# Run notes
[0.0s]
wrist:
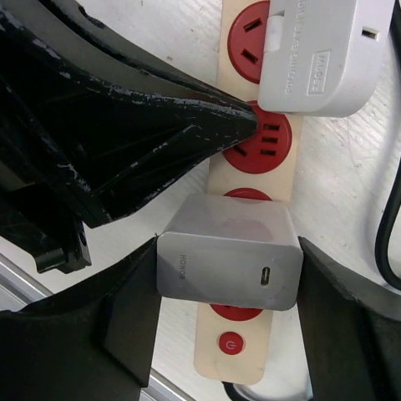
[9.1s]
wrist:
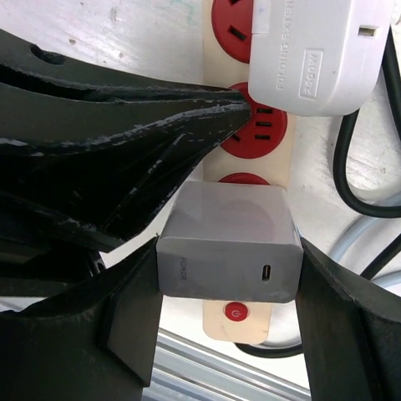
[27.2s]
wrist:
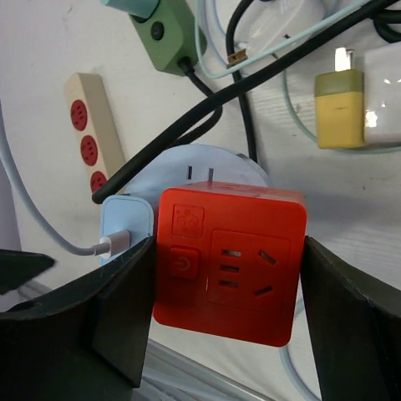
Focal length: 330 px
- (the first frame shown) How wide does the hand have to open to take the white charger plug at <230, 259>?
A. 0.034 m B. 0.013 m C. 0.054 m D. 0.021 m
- C
